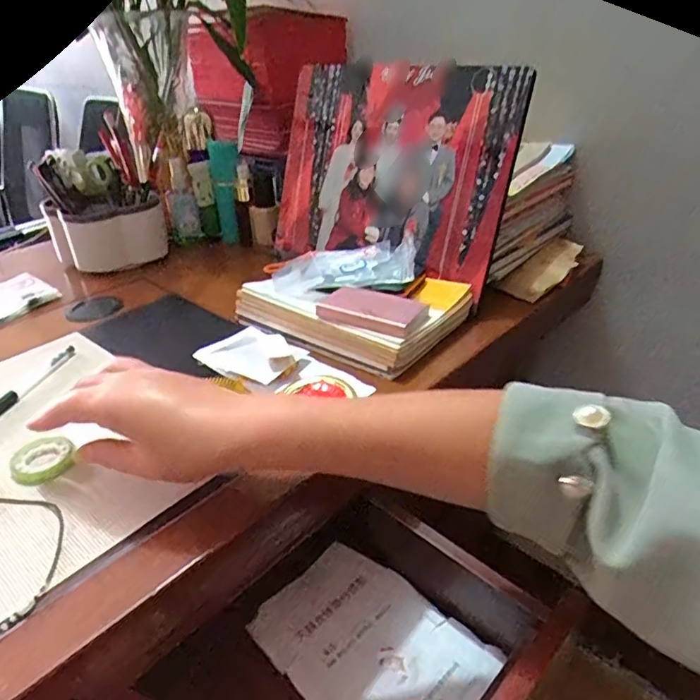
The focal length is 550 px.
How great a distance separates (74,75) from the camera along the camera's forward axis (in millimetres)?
1455

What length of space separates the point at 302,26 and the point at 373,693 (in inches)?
30.37

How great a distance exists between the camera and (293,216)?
0.709 m

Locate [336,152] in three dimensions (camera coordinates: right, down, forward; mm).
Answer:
(-16, -236, 657)

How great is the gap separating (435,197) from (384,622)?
0.417 m

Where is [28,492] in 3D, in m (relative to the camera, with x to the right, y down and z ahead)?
(-0.227, 0.100, 0.388)

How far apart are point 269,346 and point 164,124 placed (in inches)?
17.67

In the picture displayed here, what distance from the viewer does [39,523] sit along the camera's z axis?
14.28 inches

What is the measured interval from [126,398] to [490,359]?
1.445 feet

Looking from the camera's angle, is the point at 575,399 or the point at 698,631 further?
the point at 575,399

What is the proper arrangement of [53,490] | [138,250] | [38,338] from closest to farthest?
[53,490]
[38,338]
[138,250]

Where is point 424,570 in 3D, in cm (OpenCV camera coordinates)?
(6.5, 19.3, 48.1)

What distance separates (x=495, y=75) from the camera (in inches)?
20.97

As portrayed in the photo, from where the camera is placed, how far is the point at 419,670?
43.9 centimetres

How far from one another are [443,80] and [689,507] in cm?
46.4

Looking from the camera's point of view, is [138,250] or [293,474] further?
[138,250]

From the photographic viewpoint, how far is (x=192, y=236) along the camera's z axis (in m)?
0.820

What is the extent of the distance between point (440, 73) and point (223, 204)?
0.366 meters

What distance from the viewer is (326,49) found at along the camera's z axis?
75.0 centimetres

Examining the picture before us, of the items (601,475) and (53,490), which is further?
(53,490)

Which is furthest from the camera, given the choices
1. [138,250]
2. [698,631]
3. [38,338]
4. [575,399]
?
[138,250]

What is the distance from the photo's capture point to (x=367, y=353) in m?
0.498

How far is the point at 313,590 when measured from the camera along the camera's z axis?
19.70 inches
